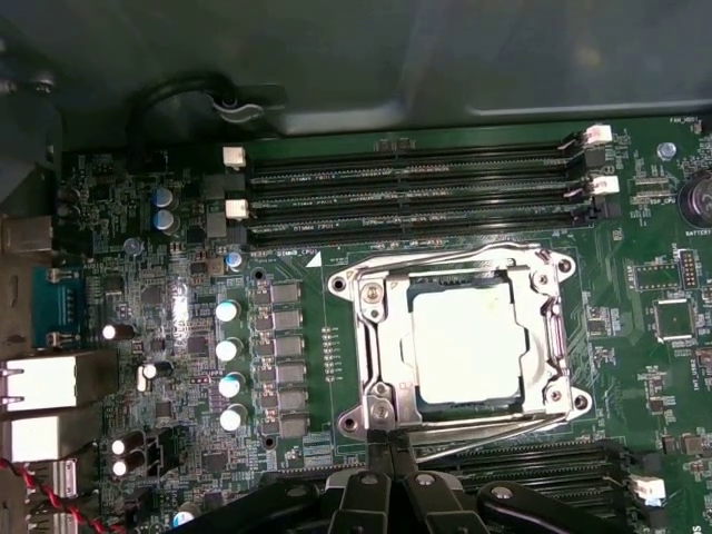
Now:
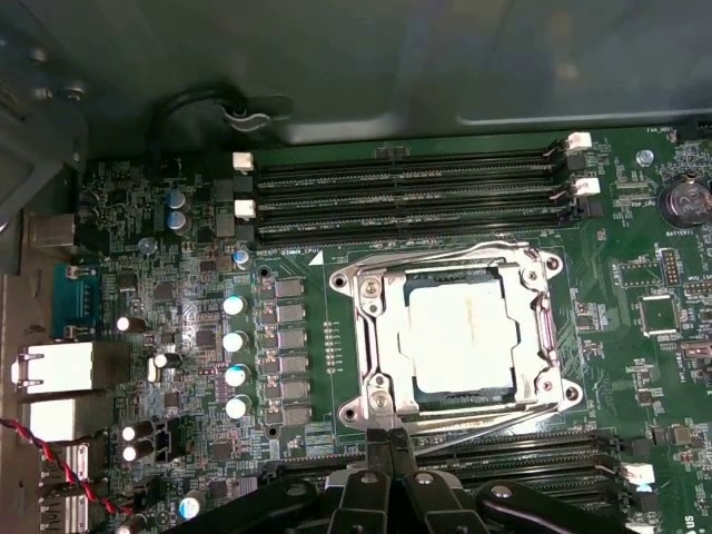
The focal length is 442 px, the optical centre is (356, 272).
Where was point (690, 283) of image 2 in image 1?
[708, 286]
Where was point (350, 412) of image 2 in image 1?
[350, 421]
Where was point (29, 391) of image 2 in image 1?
[9, 408]
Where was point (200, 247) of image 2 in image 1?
[190, 248]
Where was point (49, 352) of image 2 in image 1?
[29, 366]
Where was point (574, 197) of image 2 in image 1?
[590, 195]
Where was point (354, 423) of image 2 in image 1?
[354, 433]
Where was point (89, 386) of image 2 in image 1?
[73, 403]
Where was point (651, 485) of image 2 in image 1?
[661, 500]
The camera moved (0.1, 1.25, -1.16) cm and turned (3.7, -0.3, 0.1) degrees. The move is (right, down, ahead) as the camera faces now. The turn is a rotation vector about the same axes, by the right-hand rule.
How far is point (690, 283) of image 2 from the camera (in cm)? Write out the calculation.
Same point in image 1: (708, 286)
Lens distortion: small
With the camera's turn undone = (708, 286) rotated by (-3.7, 0.3, -0.1) degrees = (713, 314)
Disparity in y = 314 − 283 = 31 px
Pixels from centre = 314 − 272 = 42 px
Depth = (focal length × move down − pixels from centre × move ahead) / disparity = (442 × 1.25 − 42 × (-1.16)) / 31 = (552.5 − (-48.72)) / 31 = 601.22 / 31 = 19.4 cm
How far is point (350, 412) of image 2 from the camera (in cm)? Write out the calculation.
Same point in image 1: (350, 421)
Lens distortion: small
With the camera's turn undone = (350, 421) rotated by (-3.7, 0.3, -0.1) degrees = (352, 454)
Disparity in y = 454 − 412 = 42 px
Pixels from centre = 454 − 272 = 182 px
Depth = (focal length × move down − pixels from centre × move ahead) / disparity = (442 × 1.25 − 182 × (-1.16)) / 42 = (552.5 − (-211.12)) / 42 = 763.62 / 42 = 18.2 cm
